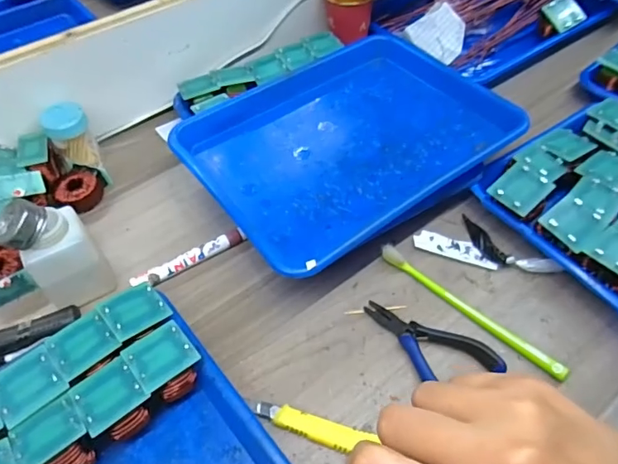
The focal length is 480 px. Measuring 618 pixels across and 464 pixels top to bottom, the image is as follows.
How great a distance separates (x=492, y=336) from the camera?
43.1cm

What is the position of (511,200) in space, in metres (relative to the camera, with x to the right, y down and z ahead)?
(0.199, -0.031, 0.472)

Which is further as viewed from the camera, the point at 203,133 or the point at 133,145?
the point at 133,145

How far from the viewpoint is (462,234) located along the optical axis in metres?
0.501

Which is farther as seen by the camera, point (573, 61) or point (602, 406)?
point (573, 61)

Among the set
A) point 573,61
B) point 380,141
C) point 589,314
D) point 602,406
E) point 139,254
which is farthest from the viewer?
point 573,61

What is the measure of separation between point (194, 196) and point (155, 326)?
7.58 inches

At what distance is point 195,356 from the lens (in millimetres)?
377

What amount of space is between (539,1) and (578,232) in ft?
1.524

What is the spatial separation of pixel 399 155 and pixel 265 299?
21.8 centimetres

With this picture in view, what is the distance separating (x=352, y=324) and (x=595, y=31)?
26.58 inches

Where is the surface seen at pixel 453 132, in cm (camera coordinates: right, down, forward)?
(16.7, -11.5, 55.5)

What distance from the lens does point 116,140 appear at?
1.992 ft

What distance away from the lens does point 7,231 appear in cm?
38.9

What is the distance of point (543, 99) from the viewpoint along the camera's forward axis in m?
0.643

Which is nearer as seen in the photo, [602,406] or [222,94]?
[602,406]

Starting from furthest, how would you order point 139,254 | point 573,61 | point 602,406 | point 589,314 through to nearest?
point 573,61, point 139,254, point 589,314, point 602,406

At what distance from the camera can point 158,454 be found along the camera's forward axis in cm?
37.5

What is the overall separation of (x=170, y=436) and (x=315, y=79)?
0.441 m

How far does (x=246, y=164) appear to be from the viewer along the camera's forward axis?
529 millimetres

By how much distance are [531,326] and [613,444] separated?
0.296 metres

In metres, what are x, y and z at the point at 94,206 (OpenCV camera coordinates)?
(-0.239, -0.028, 0.537)

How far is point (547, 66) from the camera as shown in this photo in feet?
2.278
